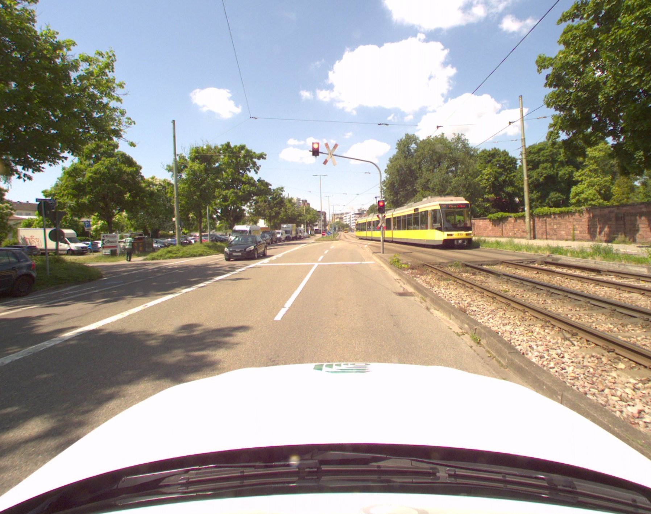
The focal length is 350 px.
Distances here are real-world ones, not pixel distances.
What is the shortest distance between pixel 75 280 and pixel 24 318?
7.12 m

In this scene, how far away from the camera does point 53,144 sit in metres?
11.6

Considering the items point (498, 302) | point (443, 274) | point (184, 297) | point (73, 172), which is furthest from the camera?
point (73, 172)

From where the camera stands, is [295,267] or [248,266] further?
[248,266]

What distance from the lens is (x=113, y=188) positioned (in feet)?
88.8

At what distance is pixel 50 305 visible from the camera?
860 cm

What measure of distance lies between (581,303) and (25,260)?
1480cm

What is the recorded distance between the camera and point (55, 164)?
13.3 meters

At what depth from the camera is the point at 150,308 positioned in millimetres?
7448

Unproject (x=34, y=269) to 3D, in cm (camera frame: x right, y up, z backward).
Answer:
(-914, -34, -1143)

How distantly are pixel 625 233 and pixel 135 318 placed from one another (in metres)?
21.8

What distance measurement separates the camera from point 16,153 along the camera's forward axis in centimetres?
1269

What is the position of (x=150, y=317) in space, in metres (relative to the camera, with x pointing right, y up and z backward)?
(-3.16, -1.07, -6.60)

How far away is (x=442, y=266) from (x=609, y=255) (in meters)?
5.49

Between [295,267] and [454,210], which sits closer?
[295,267]

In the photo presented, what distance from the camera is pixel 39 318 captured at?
7123 mm

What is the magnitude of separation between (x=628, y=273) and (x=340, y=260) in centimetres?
1114

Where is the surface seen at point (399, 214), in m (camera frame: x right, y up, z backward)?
(6.58, 3.73, -30.71)

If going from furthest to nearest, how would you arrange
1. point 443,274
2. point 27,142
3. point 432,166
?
point 432,166 → point 27,142 → point 443,274

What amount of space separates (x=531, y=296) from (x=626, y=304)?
1.69 meters

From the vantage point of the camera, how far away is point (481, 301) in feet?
23.3

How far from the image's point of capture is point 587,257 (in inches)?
485

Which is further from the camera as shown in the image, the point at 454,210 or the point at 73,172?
the point at 73,172
